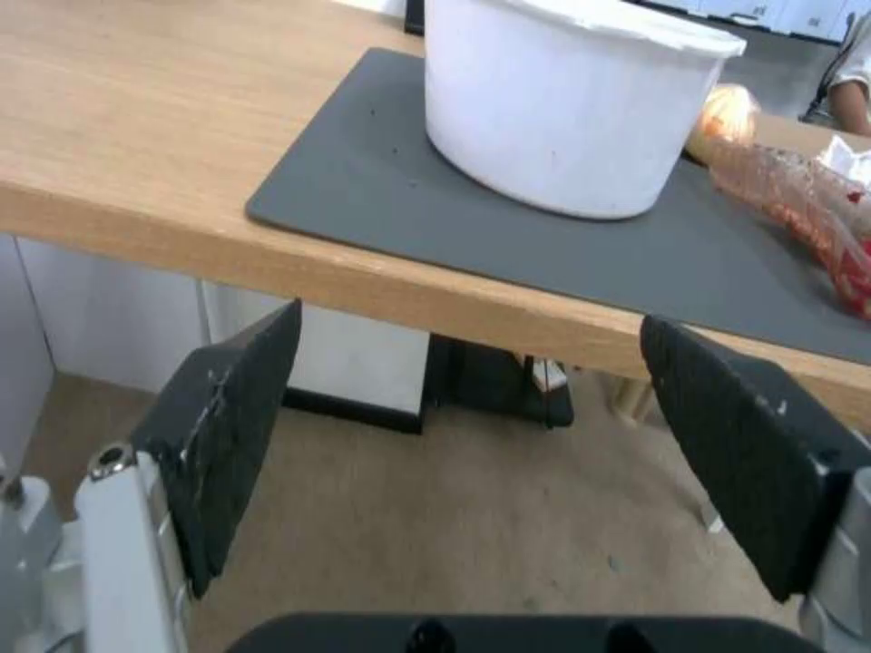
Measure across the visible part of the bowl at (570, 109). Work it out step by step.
True size ≈ 18.7 cm
Edge pixels: (425, 109), (699, 109)
Apparent size = 699 - 425 = 274 px
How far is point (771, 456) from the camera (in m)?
0.08
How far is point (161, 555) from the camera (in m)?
0.07
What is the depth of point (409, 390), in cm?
117.9
